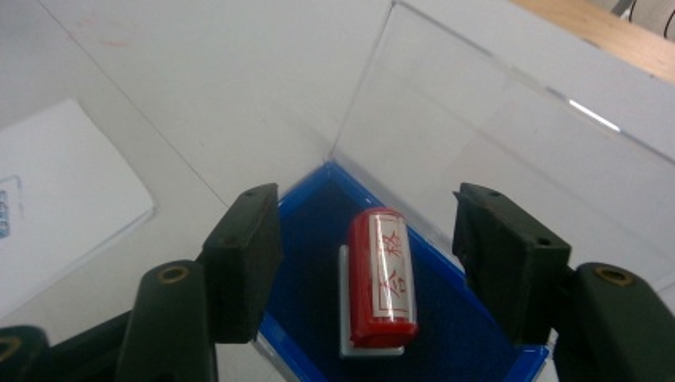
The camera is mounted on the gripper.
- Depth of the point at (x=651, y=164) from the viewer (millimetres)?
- The point at (x=651, y=164) sits about 218 mm away.
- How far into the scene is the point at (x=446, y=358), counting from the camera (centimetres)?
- Roughly 14 cm from the viewpoint.
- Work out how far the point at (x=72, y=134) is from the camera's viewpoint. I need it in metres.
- It's about 0.21 m away.
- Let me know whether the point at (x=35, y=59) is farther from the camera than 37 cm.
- No
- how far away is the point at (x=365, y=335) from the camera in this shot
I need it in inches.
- 5 in.
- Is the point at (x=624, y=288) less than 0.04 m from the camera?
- No
